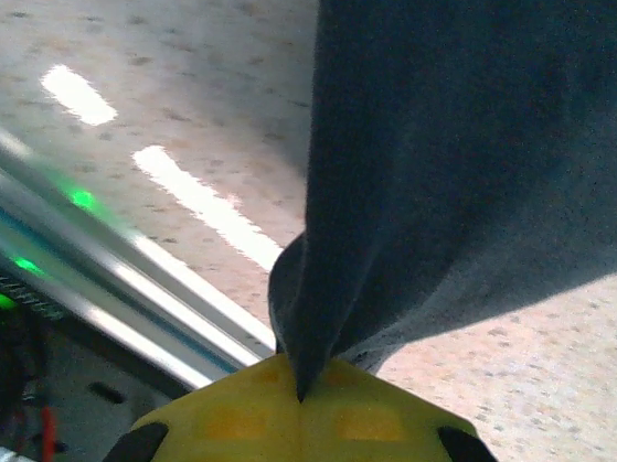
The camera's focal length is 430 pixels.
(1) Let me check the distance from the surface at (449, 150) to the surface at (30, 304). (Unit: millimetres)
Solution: Roughly 163 millimetres.
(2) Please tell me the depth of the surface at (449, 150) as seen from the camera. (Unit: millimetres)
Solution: Roughly 153 millimetres.
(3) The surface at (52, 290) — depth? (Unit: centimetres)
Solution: Roughly 16.0 centimetres.
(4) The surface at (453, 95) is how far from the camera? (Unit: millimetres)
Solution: Roughly 146 millimetres.
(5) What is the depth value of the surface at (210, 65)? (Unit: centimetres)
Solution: Roughly 13.1 centimetres.
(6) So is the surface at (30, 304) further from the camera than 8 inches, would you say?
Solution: No.
